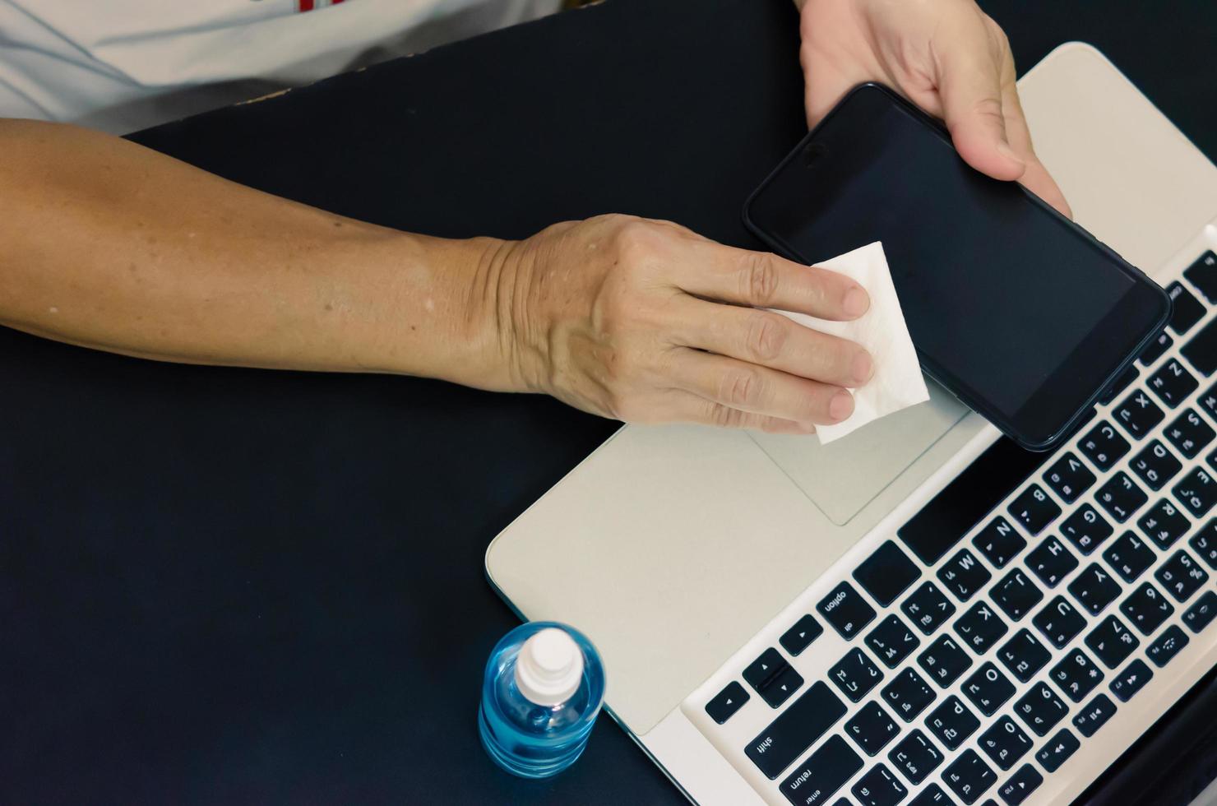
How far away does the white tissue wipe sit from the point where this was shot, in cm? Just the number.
52.3

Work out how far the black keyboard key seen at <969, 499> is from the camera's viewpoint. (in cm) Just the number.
54.5

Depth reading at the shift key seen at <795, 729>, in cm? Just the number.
52.1

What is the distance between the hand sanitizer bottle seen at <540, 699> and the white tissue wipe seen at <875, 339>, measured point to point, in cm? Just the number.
18.5

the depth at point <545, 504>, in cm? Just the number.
53.5

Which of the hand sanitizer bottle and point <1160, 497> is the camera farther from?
point <1160, 497>

